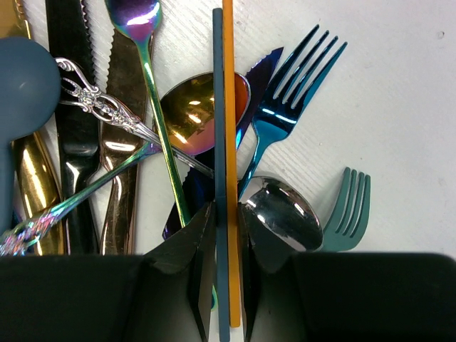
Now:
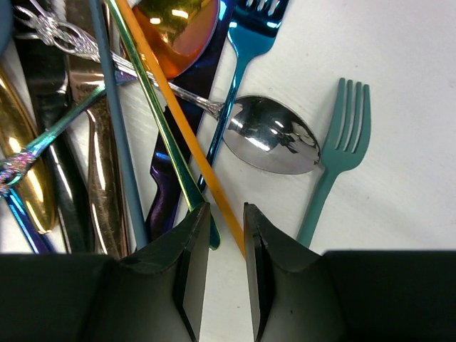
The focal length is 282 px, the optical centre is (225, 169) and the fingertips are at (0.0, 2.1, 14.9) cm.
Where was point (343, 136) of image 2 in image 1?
[344, 220]
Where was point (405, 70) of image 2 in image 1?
[403, 166]
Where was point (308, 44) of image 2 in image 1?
[322, 135]
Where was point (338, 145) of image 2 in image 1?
[339, 229]
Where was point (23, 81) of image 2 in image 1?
[55, 141]
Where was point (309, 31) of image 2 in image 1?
[323, 125]
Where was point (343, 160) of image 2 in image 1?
[341, 243]
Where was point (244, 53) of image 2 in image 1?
[265, 138]
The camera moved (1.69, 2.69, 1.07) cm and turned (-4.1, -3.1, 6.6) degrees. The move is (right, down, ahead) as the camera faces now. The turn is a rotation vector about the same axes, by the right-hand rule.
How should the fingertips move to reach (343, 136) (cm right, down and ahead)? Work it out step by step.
Same point in image 1: (344, 220)
Lens distortion: small
With the camera's turn undone = (344, 220) rotated by (4.1, 3.1, -6.6) degrees = (365, 185)
Disparity in y = 185 - 136 = 49 px
Pixels from centre = 185 - 169 = 16 px
Depth = (focal length * move down - pixels from centre * move ahead) / disparity = (282 * 2.69 - 16 * 1.07) / 49 = (758.58 - 17.12) / 49 = 741.46 / 49 = 15.1 cm
Right of the camera = (x - centre x) * depth / focal length = (343 - 225) * 15.1 / 282 = 6.3 cm
Down from the camera = (y - centre y) * depth / focal length = (136 - 169) * 15.1 / 282 = -1.8 cm
Offset = (right, down, depth) - fingertips = (6.3, -1.8, 15.1) - (0.0, 2.1, 14.9) = (6.3, -3.9, 0.2) cm
Would closing now pinch that exact spot? no
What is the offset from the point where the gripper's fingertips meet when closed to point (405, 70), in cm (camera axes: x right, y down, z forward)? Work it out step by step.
Same point in image 1: (403, 166)
Lens distortion: small
With the camera's turn undone = (403, 166) rotated by (4.1, 3.1, -6.6) degrees = (423, 123)
Disparity in y = 123 - 70 = 53 px
Pixels from centre = 123 - 169 = -46 px
Depth = (focal length * move down - pixels from centre * move ahead) / disparity = (282 * 2.69 - (-46) * 1.07) / 53 = (758.58 - (-49.22)) / 53 = 807.8 / 53 = 15.2 cm
Right of the camera ≈ 9.9 cm
Down from the camera ≈ -5.4 cm
Offset = (right, down, depth) - fingertips = (9.9, -5.4, 15.2) - (0.0, 2.1, 14.9) = (9.9, -7.5, 0.3) cm
Would closing now pinch that exact spot? no
